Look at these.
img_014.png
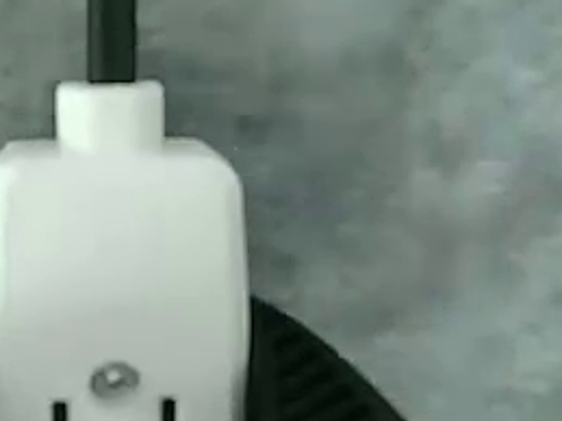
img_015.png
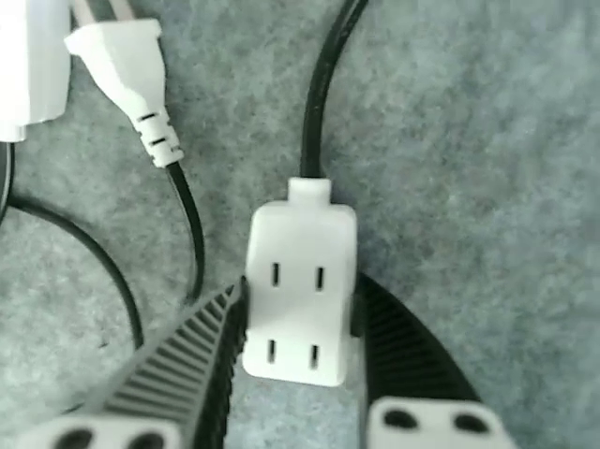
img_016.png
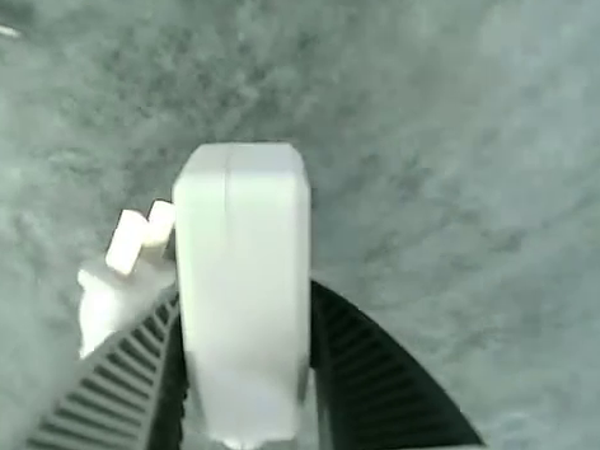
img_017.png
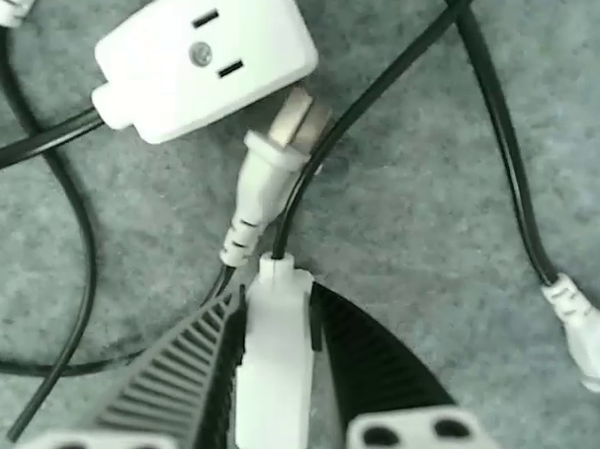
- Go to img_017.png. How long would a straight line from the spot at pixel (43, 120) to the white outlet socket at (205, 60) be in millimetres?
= 57
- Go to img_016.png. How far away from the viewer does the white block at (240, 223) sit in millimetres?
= 100
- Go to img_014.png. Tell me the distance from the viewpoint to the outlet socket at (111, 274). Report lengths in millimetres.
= 108
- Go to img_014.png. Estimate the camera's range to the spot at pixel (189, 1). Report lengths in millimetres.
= 120
